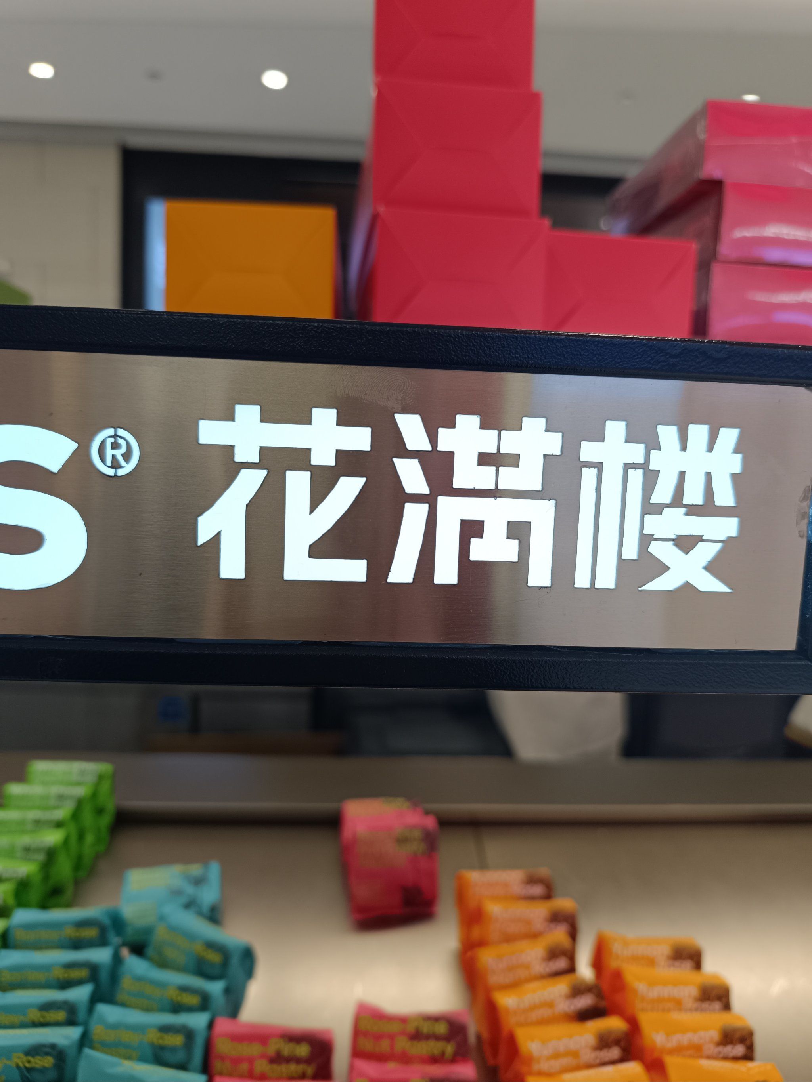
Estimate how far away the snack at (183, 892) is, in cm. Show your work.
Edges: (120, 905), (221, 905)
Physical size ≈ 9.3 cm
Size in the image = 221 - 120 = 101 px
Focal length ≈ 750 px
Distance from the camera = focal length · physical size / size in the image = 750 · 9.3 / 101 = 69.1 cm
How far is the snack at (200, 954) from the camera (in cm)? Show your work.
Edges: (153, 929), (246, 984)
Physical size ≈ 8.4 cm
Size in the image = √((246 - 153)² + (984 - 929)²) = 108 px
Distance from the camera = focal length · physical size / size in the image = 750 · 8.4 / 108 = 58.3 cm
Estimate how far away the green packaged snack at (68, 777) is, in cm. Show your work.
Edges: (29, 761), (112, 824)
Physical size ≈ 11.0 cm
Size in the image = √((112 - 29)² + (824 - 761)²) = 104 px
Distance from the camera = focal length · physical size / size in the image = 750 · 11.0 / 104 = 79.3 cm
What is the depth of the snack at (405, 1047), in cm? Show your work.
Edges: (351, 1044), (469, 1044)
Physical size ≈ 8.1 cm
Size in the image = 469 - 351 = 118 px
Distance from the camera = focal length · physical size / size in the image = 750 · 8.1 / 118 = 51.5 cm
